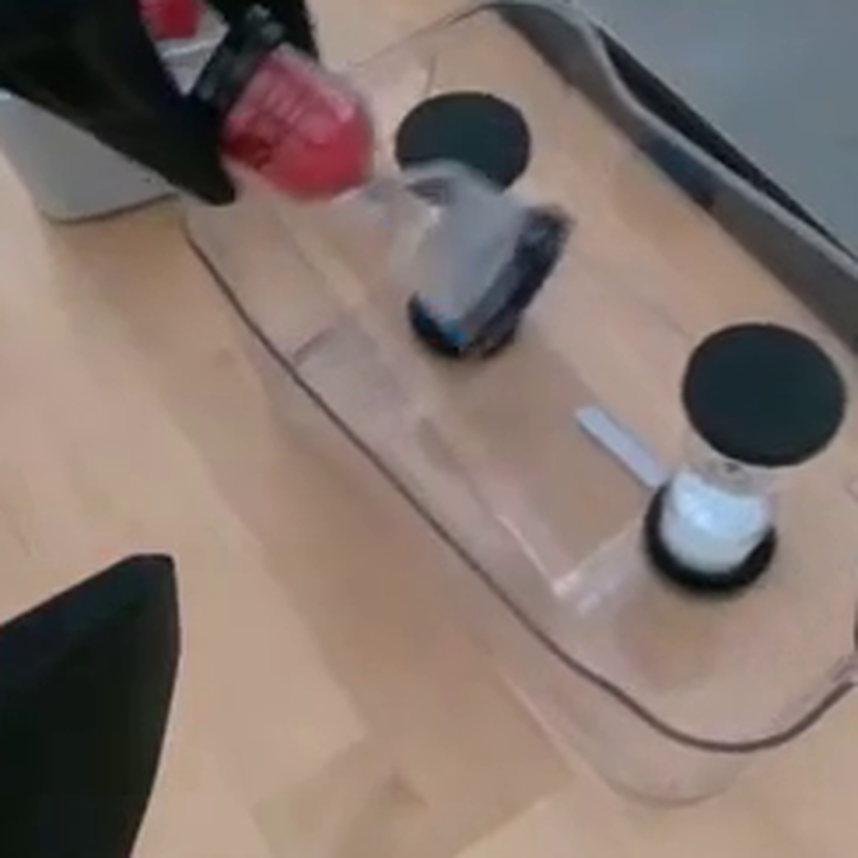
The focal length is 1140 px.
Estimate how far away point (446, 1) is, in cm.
57.8
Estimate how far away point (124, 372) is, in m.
0.47
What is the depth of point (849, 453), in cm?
43.1
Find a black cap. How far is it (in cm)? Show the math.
Position in the image: (761, 386)
Endpoints: (684, 375), (841, 414)
Apparent size = √((841 − 684)² + (414 − 375)²) = 162 px
Actual size ≈ 4.5 cm
Depth = focal length × actual size ÷ apparent size = 1140 × 4.5 ÷ 162 = 31.7 cm
